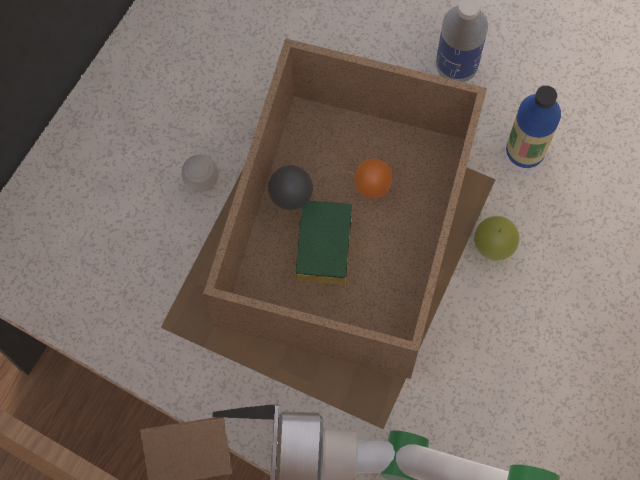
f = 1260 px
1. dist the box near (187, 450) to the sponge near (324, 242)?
0.38 m
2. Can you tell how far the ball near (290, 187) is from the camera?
1.83 m
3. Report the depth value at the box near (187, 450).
1.68 m
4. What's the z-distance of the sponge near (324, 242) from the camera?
1.86 m
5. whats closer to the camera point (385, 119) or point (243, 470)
point (385, 119)
